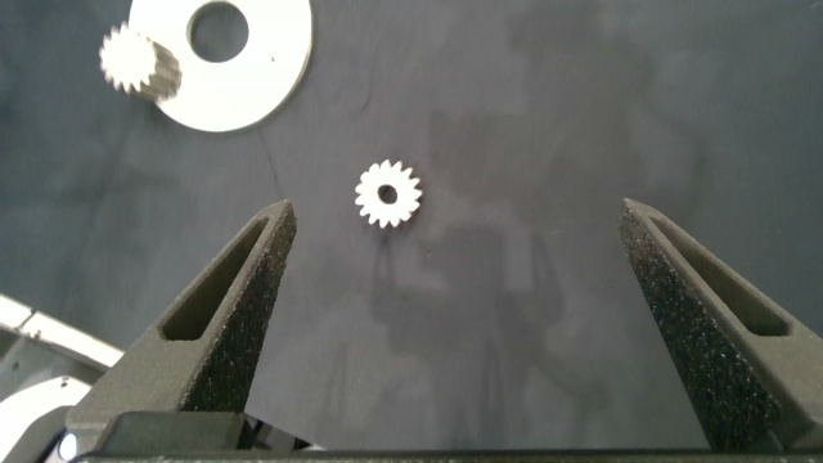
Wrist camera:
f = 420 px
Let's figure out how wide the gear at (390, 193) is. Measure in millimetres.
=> 41 mm
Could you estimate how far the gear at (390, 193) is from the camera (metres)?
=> It's 0.283 m away.
